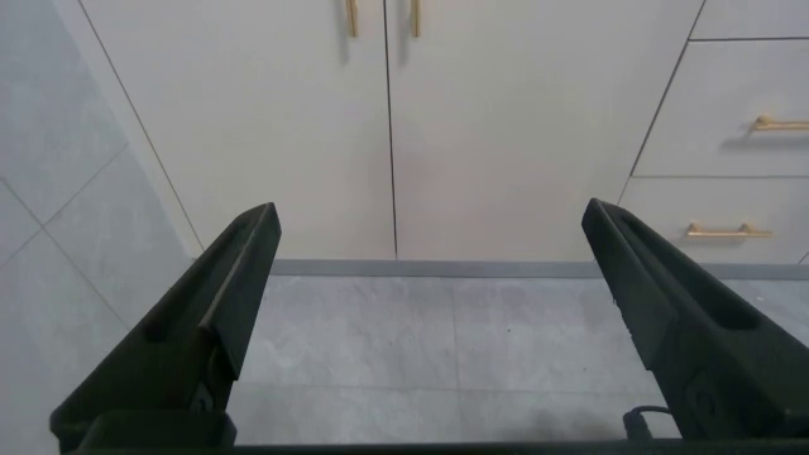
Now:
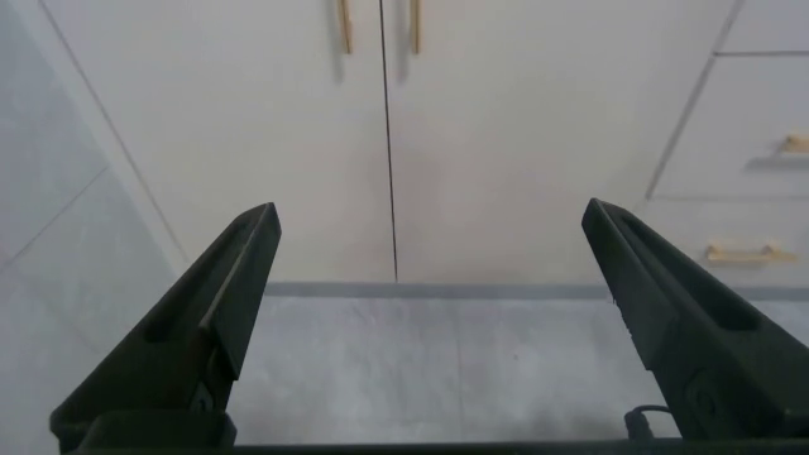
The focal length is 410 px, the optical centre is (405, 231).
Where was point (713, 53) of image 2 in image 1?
[687, 41]
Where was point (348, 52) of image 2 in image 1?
[353, 35]
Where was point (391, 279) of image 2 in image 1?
[391, 257]
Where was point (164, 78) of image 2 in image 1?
[184, 60]
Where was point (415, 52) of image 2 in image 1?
[415, 35]
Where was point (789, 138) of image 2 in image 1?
[759, 119]
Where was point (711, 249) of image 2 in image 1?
[691, 227]
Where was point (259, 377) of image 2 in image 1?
[266, 349]
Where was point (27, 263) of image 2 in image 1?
[58, 228]
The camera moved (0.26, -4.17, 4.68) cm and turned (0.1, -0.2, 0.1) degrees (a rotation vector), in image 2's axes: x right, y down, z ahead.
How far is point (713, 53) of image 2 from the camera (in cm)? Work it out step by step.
In image 1: (687, 41)
Lens distortion: small
With the camera's turn undone = (687, 41) rotated by (-0.1, 0.2, -0.1) degrees = (689, 41)
Parallax in x = 689 - 713 = -24 px
Pixels from centre = 689 - 405 = 284 px
Depth = (focal length * move right - pixels from centre * move ahead) / parallax = (410 * 0.26 - 284 * 4.68) / (-24) = (106.6 - 1329.12) / (-24) = -1222.52 / (-24) = 50.9 cm
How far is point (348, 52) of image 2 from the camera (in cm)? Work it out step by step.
In image 1: (353, 35)
Lens distortion: small
With the camera's turn undone = (353, 35) rotated by (-0.1, 0.2, -0.1) degrees = (354, 36)
Parallax in y = 36 - 52 = -16 px
Pixels from centre = 36 - 231 = -195 px
Depth = (focal length * move down - pixels from centre * move ahead) / parallax = (410 * (-4.17) - (-195) * 4.68) / (-16) = (-1709.7 - (-912.6)) / (-16) = -797.1 / (-16) = 49.8 cm
